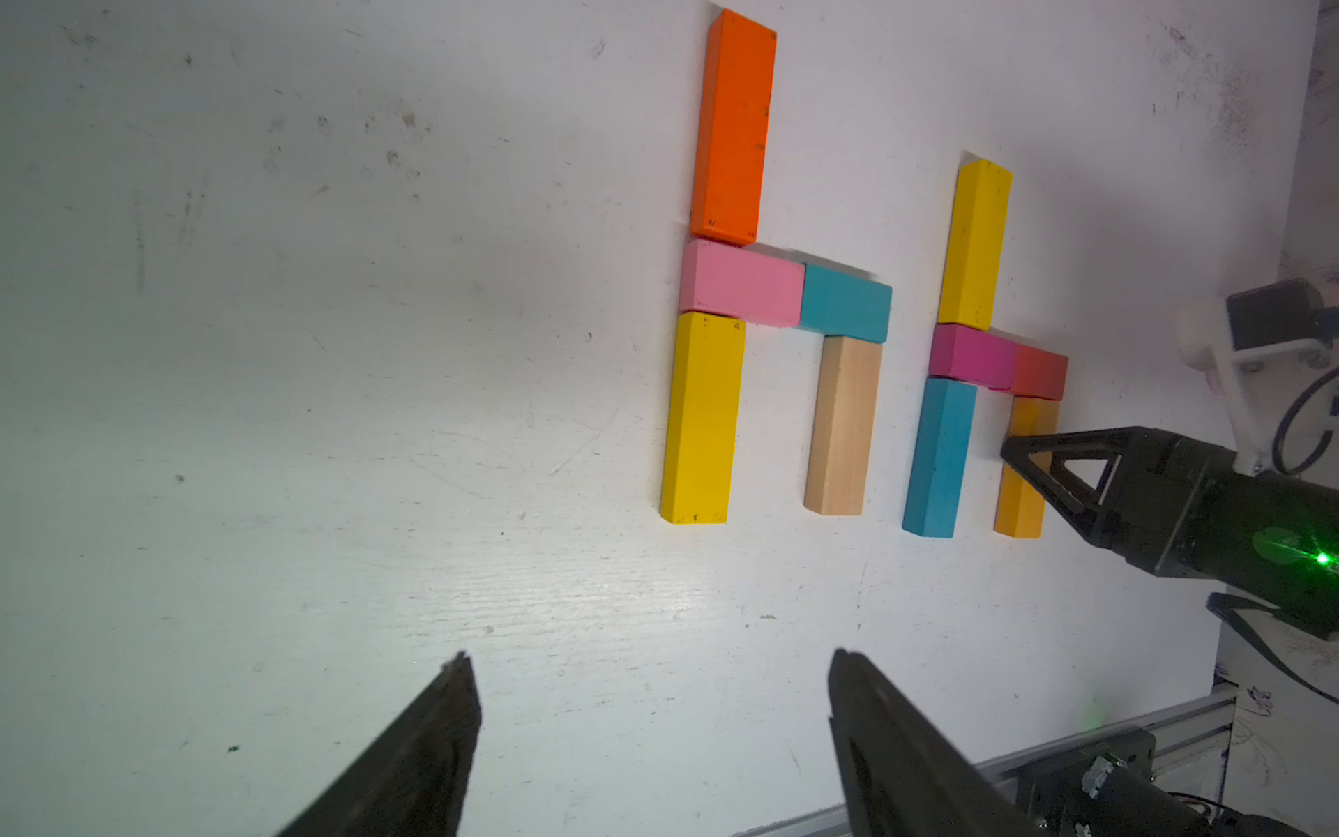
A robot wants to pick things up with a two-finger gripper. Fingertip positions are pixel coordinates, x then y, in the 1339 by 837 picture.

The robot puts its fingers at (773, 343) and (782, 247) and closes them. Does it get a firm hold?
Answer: Yes

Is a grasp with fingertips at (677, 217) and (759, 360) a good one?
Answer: No

